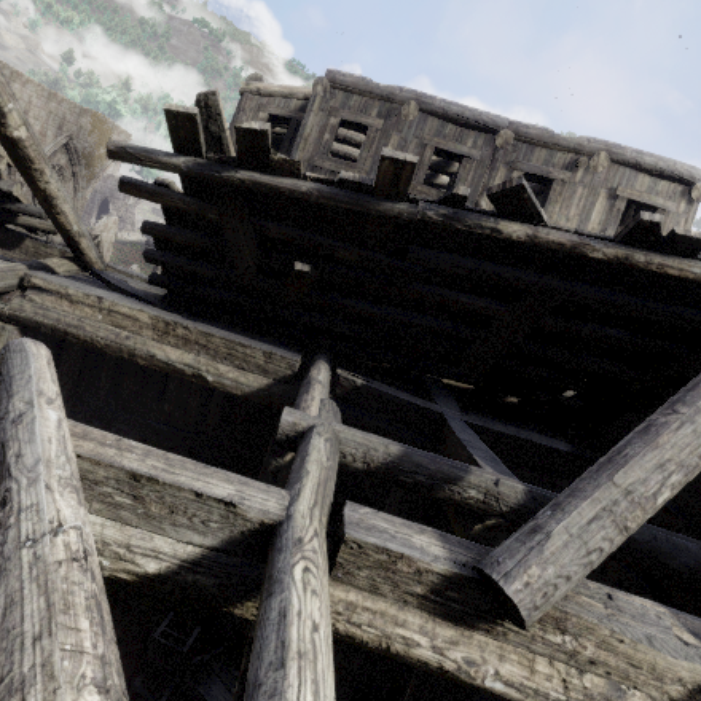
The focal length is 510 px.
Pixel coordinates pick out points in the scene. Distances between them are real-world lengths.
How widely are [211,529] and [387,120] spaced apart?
35.8 ft

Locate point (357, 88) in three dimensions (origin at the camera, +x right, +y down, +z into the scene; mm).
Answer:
(136, -6217, 11725)

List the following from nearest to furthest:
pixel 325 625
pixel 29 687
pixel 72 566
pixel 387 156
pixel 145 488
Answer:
pixel 29 687 < pixel 72 566 < pixel 325 625 < pixel 145 488 < pixel 387 156

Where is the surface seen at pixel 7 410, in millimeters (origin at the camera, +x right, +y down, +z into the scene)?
(-2171, 377, 3006)

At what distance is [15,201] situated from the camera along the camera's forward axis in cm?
855

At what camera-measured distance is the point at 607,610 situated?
12.9 feet

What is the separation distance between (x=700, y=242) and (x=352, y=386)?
4.31 metres

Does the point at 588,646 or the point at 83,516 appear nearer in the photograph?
the point at 83,516

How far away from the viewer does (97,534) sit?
3.46m

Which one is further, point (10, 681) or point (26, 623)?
point (26, 623)

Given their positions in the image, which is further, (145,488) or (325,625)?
(145,488)

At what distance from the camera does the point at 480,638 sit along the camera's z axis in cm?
379

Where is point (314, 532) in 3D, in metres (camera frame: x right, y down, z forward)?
(-0.26, 1.18, 3.45)

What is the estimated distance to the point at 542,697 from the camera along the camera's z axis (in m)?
3.78

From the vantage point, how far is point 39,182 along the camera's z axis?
259 inches

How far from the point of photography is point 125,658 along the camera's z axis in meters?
7.75

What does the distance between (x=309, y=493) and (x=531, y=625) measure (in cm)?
170

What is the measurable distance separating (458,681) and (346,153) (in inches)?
687

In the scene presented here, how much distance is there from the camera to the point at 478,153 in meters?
12.0

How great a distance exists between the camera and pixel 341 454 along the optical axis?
530 cm

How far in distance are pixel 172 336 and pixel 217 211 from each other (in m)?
2.10

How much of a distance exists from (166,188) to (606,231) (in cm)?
1020

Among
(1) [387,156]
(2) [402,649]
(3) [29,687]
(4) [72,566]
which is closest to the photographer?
(3) [29,687]
